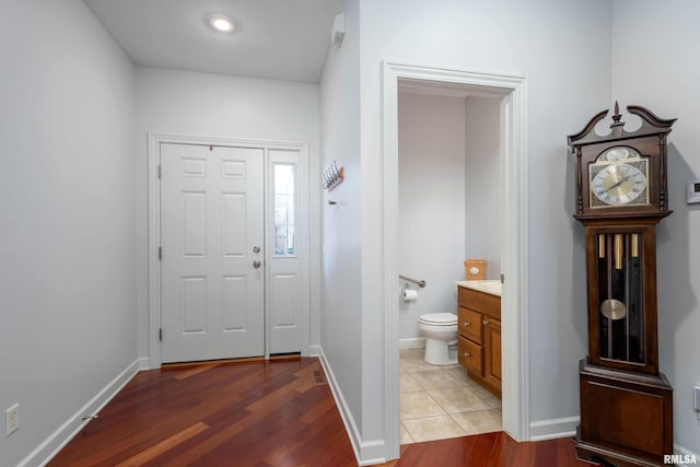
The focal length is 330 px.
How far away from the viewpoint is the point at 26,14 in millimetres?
1699

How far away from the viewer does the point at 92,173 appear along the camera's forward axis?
2.29 meters

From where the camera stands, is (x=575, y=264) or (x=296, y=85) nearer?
(x=575, y=264)

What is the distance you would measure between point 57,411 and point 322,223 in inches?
89.5

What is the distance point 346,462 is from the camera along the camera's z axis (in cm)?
173

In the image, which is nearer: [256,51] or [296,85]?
[256,51]

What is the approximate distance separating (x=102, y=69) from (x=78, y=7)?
0.40 metres

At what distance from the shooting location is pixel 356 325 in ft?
6.19

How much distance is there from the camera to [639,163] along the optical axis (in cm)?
163

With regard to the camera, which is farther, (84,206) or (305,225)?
(305,225)

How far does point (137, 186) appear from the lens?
3020 mm

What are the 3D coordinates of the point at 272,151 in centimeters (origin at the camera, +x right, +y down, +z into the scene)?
(-77, -82, 331)

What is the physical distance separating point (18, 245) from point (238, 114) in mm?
2088

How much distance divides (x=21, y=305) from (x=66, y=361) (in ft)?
1.70

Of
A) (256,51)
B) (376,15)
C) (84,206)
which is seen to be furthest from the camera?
(256,51)

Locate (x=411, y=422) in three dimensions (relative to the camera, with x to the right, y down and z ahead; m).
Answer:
(0.39, 1.20, 2.10)

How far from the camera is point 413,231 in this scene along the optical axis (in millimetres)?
3574

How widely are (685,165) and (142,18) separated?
11.4 ft

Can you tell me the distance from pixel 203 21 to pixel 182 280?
85.9 inches

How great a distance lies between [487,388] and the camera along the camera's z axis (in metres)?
2.49

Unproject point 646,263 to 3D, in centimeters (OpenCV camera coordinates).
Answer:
(145, 14, 162)

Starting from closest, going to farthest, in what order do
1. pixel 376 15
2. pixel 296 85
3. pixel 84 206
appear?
pixel 376 15, pixel 84 206, pixel 296 85

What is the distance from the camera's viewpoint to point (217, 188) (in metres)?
3.20
